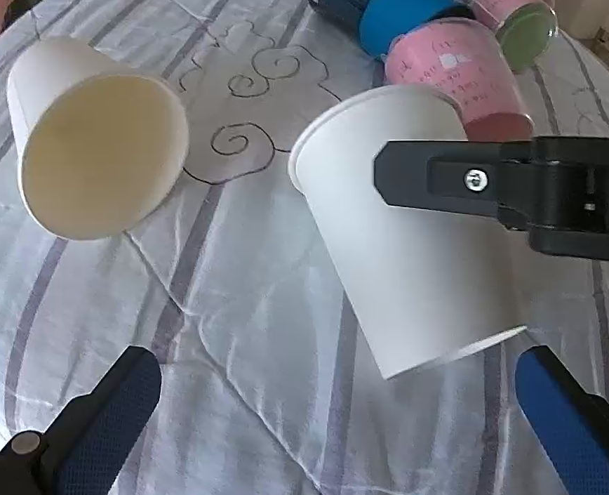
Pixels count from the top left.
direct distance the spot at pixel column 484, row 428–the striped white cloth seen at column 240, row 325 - 0.098 meters
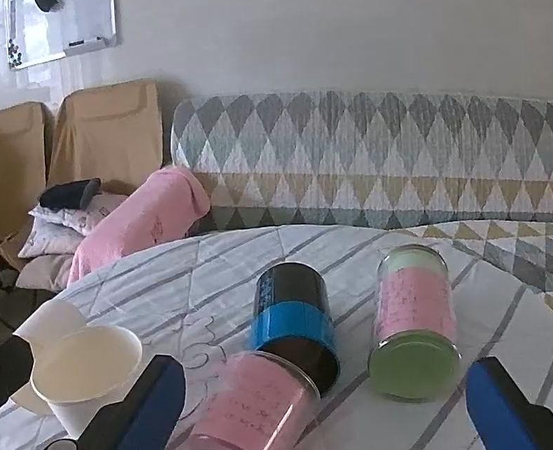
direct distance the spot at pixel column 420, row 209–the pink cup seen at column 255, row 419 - 1.240 meters
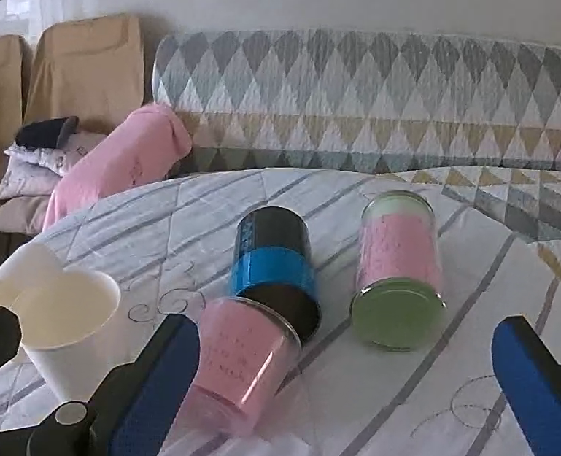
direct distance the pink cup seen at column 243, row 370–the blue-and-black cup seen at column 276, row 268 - 0.081 meters
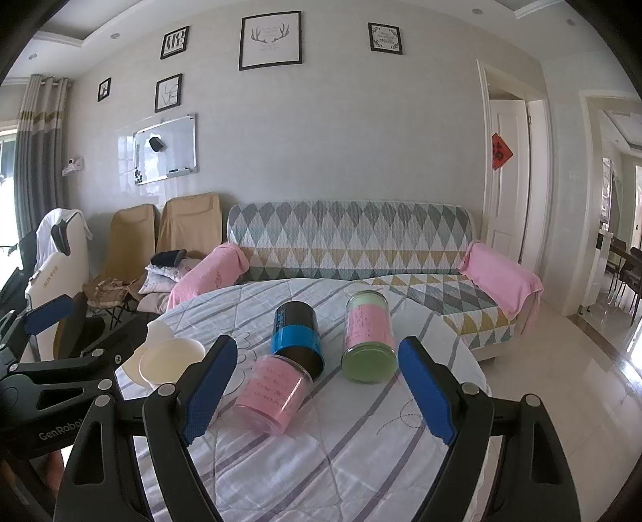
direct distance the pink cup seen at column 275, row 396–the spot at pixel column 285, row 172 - 1.438 meters
